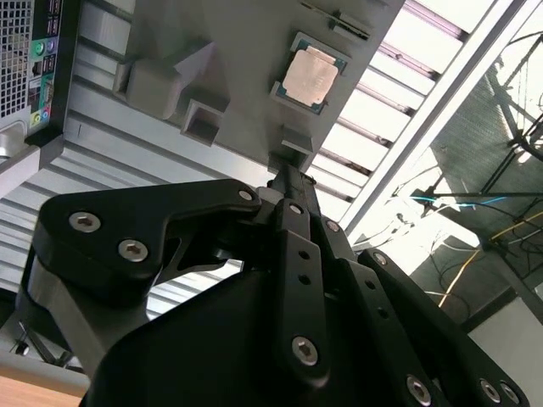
Given the spot at pixel column 477, row 353 and the cpu @ column 312, row 75, the farther one from the lens is the cpu @ column 312, row 75.
Along the camera's viewing axis, the spot at pixel column 484, row 54 is 316mm out.
Measured point to point, the holder @ column 202, row 120 and the cpu @ column 312, row 75 are 122mm apart.
When the spot at pixel column 414, row 359 and the spot at pixel column 417, row 151 are compared by camera distance, the farther is the spot at pixel column 417, row 151.
